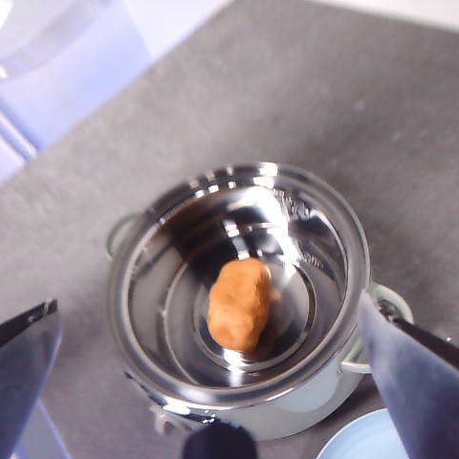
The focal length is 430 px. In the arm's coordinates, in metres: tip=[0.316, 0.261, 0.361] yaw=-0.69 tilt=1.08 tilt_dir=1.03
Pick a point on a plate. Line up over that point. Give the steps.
Plate: at (370, 437)
Spot straight below the gripper: below the image
Offset right in the image ≈ 0.062 m
Offset up in the image ≈ 0.035 m
Image right, in the arm's axes = (cos(yaw), sin(yaw)) = (cos(-0.69), sin(-0.69)) = (0.771, -0.637)
Image up, in the arm's axes = (-sin(yaw), cos(yaw)) = (0.637, 0.771)
Move = offset right · image right + offset up · image up = 0.062 · (0.771, -0.637) + 0.035 · (0.637, 0.771) = (0.070, -0.013) m
Goal = tip + move = (0.316, 0.261) + (0.070, -0.013) = (0.386, 0.248) m
Length of the move = √(0.070² + (-0.013)²) = 0.071 m
Lined up before moving (within 0.02 m)? 0.071 ≥ 0.02, so no
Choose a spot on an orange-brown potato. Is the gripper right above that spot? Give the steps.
Orange-brown potato: at (238, 310)
Spot straight below the gripper: below the image
Offset right in the image ≈ -0.034 m
Offset up in the image ≈ 0.123 m
Image right, in the arm's axes = (cos(yaw), sin(yaw)) = (cos(-0.69), sin(-0.69)) = (0.771, -0.637)
Image up, in the arm's axes = (-sin(yaw), cos(yaw)) = (0.637, 0.771)
Move = offset right · image right + offset up · image up = -0.034 · (0.771, -0.637) + 0.123 · (0.637, 0.771) = (0.052, 0.116) m
Goal = tip + move = (0.316, 0.261) + (0.052, 0.116) = (0.368, 0.377) m
Length of the move = √(0.052² + 0.116²) = 0.127 m
Lined up (within 0.02 m)? 0.127 ≥ 0.02, so no
